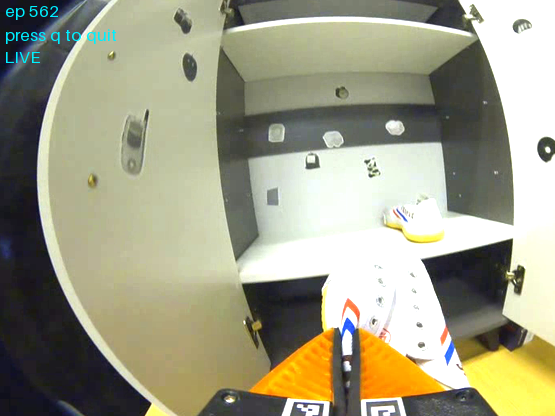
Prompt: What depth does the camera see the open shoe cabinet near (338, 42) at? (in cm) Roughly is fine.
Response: About 43 cm.

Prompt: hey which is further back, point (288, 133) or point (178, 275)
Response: Point (288, 133).

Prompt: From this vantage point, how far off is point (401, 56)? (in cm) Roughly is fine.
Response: About 47 cm.

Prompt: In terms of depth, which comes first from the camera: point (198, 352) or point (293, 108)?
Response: Point (198, 352).

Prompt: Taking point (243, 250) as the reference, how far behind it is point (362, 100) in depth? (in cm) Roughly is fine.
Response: About 11 cm.

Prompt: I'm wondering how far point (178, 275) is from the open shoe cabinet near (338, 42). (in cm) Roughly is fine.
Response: About 54 cm.

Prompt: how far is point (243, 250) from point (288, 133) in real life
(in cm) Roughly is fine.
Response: About 35 cm.

